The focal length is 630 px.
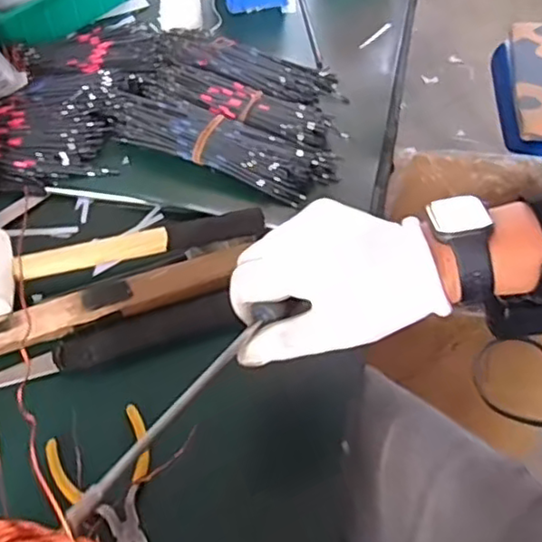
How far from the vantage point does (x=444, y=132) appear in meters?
2.099

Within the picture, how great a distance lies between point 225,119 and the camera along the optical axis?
649 mm

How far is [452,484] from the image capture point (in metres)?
0.616

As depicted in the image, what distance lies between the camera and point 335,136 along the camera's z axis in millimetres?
670

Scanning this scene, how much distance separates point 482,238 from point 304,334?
12.0cm

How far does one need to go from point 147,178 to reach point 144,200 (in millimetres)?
33

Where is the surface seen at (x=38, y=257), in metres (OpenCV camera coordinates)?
(-0.203, -0.016, 0.553)

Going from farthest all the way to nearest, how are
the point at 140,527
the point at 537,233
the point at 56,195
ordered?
the point at 56,195 > the point at 140,527 > the point at 537,233

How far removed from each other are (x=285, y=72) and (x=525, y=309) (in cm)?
41.7

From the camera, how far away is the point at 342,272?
0.394 m

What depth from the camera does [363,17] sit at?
1.070 m

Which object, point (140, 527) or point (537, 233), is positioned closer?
point (537, 233)

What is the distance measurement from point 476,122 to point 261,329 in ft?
6.379

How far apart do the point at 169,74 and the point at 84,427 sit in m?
0.411

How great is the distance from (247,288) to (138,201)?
0.857 feet

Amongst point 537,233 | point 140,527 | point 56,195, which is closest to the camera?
point 537,233

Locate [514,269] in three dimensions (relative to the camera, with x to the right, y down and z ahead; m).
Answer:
(0.142, -0.005, 0.383)

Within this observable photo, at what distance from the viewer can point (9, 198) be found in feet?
2.073

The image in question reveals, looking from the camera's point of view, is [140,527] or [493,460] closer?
[140,527]

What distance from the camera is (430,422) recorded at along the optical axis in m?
0.688

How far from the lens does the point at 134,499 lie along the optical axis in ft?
1.478

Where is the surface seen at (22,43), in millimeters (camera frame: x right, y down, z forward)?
(-308, -281, 733)

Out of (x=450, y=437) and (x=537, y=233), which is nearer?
(x=537, y=233)
